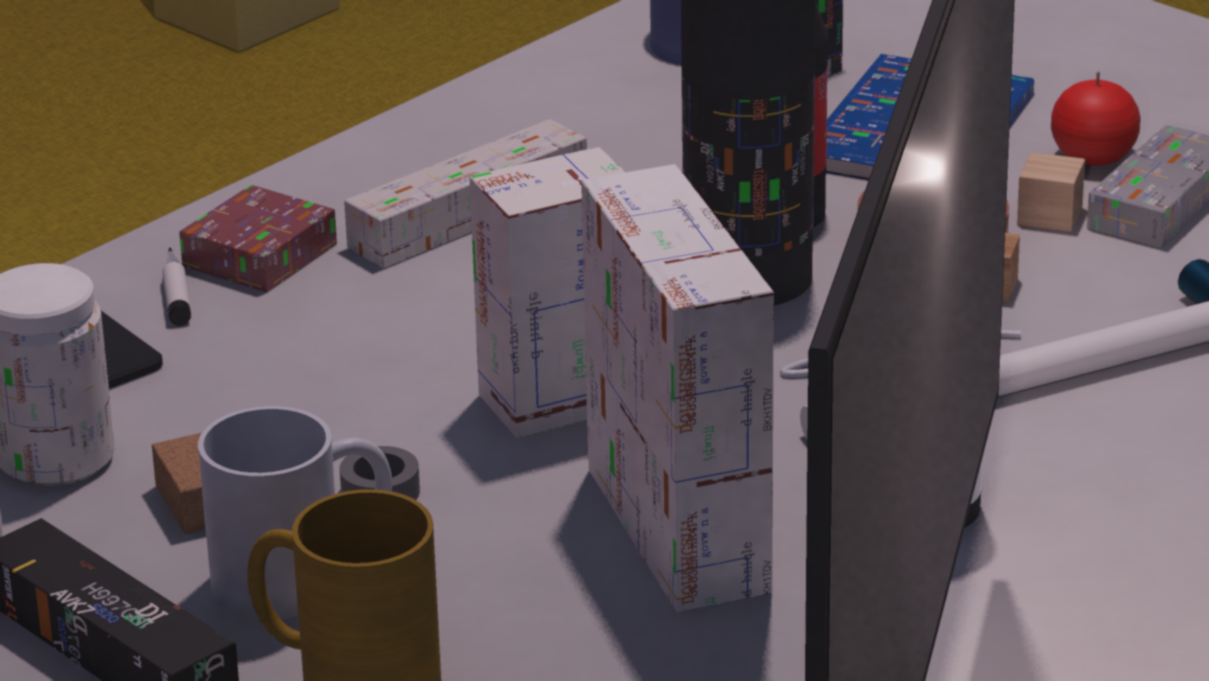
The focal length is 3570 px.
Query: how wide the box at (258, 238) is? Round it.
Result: 0.1 m
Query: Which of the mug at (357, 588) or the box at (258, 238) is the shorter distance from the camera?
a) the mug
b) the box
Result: a)
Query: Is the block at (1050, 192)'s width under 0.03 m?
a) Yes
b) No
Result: b)
